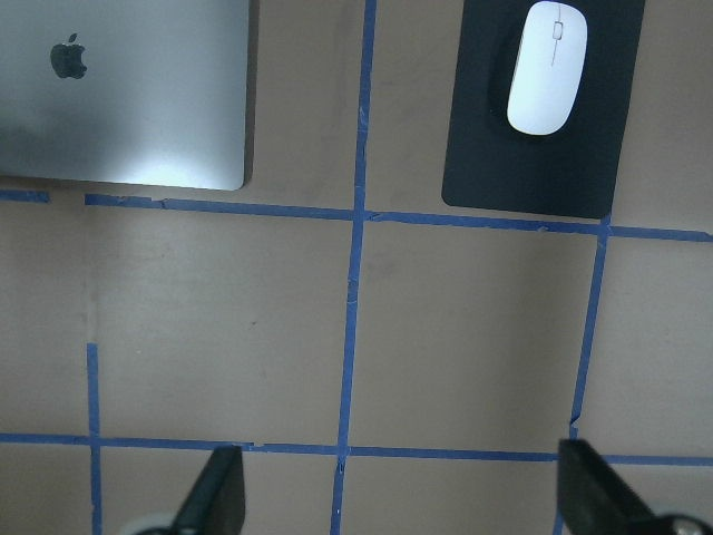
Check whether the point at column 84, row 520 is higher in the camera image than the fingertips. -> No.
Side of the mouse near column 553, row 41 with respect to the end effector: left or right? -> Right, judging by the image.
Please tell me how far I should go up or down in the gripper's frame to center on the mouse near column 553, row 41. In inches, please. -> It's 8.9in up.
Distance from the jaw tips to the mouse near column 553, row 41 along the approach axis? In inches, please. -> Approximately 11.9in.
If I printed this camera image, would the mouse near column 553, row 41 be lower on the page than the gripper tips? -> No.
